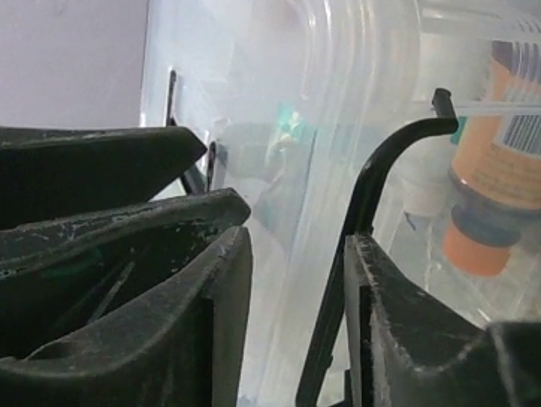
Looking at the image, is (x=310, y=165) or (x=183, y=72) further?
(x=183, y=72)

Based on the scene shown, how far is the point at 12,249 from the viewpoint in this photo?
0.156 meters

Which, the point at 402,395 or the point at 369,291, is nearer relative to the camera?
the point at 402,395

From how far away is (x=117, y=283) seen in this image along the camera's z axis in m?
0.178

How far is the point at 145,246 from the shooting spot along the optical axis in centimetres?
17.7

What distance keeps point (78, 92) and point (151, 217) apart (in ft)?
2.009

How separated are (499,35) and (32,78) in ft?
2.112

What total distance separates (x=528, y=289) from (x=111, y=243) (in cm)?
18.4

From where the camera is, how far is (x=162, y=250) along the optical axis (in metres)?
0.181

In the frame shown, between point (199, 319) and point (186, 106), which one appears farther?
point (186, 106)

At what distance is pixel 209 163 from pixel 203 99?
1.18 inches

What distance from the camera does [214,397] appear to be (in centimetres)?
11.2

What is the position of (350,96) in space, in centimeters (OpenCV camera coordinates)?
(2.0, -2.7, 14.7)

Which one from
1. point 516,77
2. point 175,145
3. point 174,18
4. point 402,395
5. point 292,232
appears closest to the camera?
point 402,395

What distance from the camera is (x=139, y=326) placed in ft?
0.282

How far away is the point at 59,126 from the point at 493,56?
0.642 metres

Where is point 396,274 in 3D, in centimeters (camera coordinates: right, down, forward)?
(2.3, 1.3, 10.7)

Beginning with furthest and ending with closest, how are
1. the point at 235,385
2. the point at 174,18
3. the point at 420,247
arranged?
the point at 420,247 → the point at 174,18 → the point at 235,385

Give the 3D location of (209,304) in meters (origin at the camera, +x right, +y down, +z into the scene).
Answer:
(-0.010, 0.017, 0.104)

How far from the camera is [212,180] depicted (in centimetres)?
22.9

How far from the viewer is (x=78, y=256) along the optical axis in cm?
16.5

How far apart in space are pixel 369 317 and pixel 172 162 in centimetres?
13.0

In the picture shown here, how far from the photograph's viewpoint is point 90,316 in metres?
0.179
